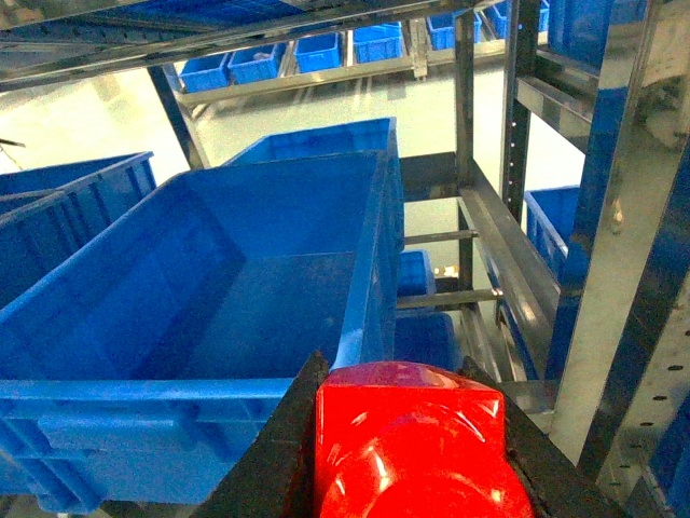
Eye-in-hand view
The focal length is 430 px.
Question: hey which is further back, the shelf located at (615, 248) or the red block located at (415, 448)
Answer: Farther: the shelf

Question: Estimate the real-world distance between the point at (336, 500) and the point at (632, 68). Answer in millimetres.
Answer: That's roughly 252 millimetres.

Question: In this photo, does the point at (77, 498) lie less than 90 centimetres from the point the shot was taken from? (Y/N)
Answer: Y

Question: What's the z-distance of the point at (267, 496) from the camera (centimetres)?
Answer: Somewhere near 6.0 centimetres.

